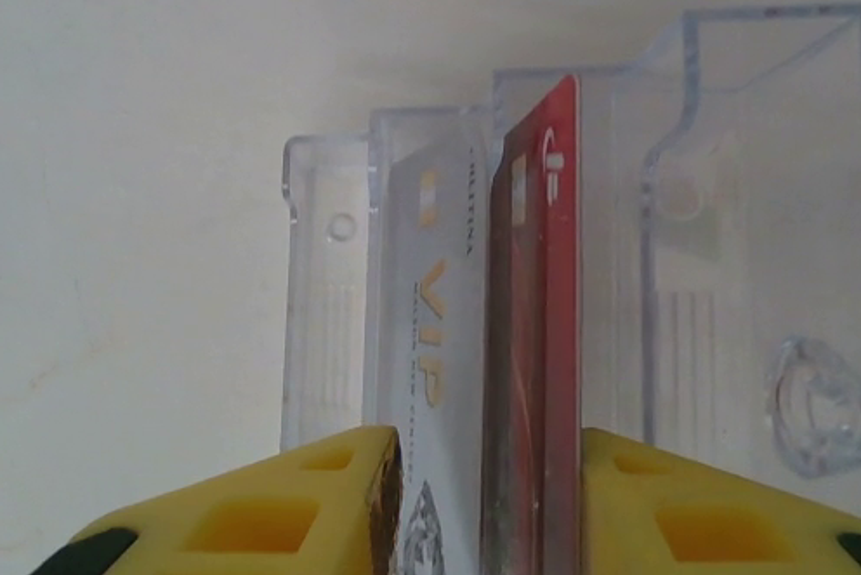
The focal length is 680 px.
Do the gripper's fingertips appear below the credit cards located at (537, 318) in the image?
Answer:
yes
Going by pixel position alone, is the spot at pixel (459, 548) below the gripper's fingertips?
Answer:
yes
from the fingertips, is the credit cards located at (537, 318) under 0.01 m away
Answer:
no
